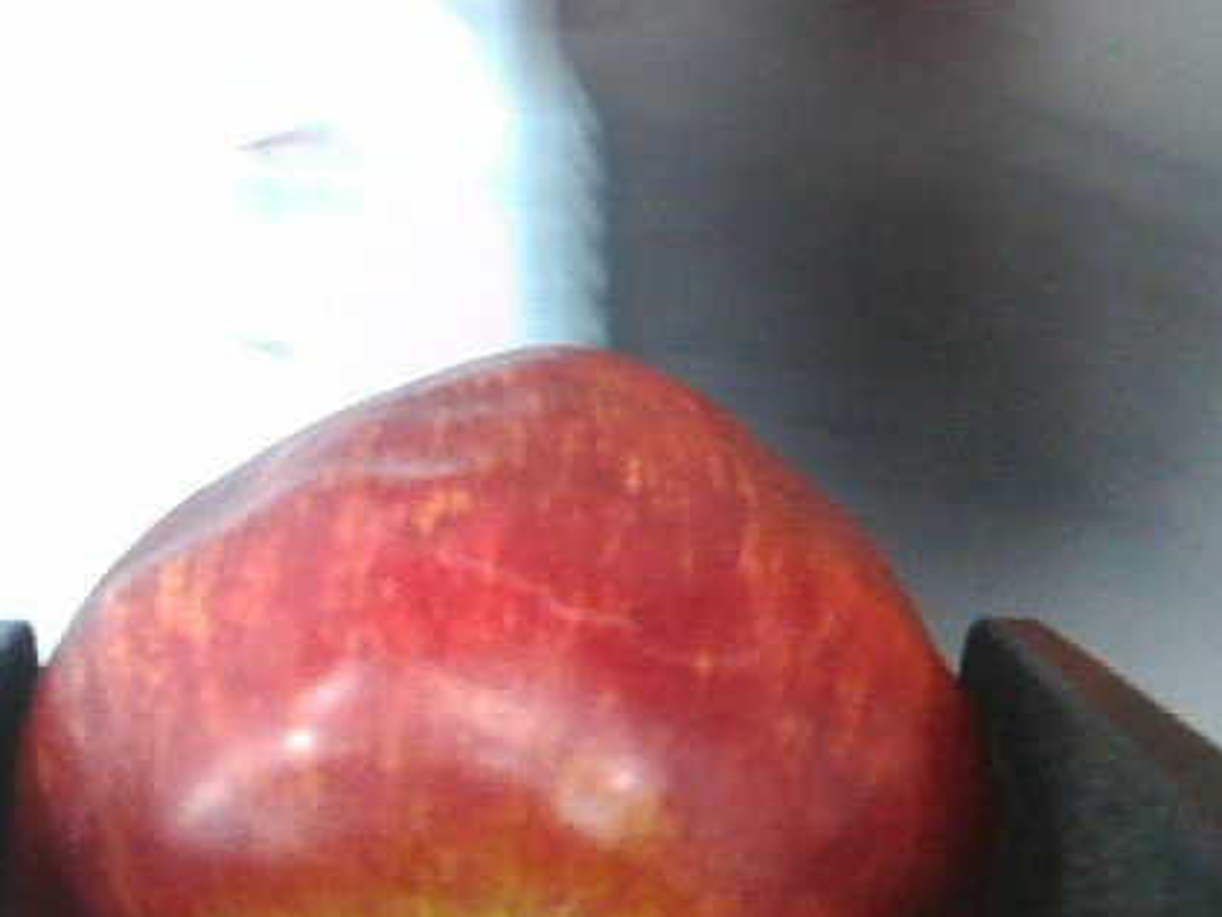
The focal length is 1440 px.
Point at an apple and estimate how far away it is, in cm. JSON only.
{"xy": [507, 752], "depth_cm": 9.2}
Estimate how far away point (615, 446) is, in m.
0.112
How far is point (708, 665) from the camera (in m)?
0.097
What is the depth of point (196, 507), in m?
0.117
